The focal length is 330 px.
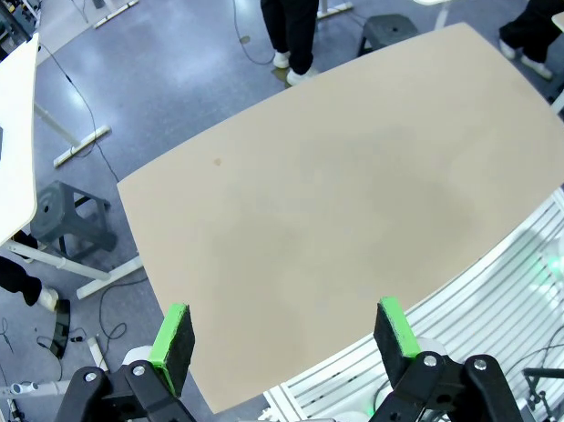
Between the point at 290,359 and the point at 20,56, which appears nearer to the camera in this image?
the point at 290,359

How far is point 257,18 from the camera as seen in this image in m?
2.21

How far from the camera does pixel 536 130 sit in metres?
0.71

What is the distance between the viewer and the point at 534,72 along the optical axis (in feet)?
5.97

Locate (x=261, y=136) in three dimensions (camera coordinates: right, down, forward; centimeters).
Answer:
(-5.0, -17.7, 77.6)

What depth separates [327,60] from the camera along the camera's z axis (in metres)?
1.98

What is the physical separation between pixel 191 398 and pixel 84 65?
2.68 metres

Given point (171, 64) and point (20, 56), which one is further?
point (171, 64)

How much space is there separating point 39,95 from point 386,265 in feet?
10.29

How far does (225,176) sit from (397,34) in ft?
4.32

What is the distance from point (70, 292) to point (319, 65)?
206.9 centimetres

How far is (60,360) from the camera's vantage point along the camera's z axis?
4.916 feet

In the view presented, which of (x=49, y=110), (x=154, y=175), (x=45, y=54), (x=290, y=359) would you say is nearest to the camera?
(x=290, y=359)

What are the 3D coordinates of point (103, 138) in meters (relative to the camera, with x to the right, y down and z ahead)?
(-1.204, -0.494, 1.980)

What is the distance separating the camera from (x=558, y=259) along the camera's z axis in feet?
2.29

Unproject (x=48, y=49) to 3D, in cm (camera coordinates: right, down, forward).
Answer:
(-234.9, -164.6, 245.4)

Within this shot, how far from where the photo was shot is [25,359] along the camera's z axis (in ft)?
4.97

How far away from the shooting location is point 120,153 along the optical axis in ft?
6.27

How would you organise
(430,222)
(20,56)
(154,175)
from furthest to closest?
(20,56) > (154,175) > (430,222)

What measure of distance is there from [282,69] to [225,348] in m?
1.81

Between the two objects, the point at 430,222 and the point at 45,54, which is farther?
the point at 45,54

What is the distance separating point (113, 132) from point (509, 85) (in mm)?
2178

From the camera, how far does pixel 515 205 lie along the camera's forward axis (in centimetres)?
64.7
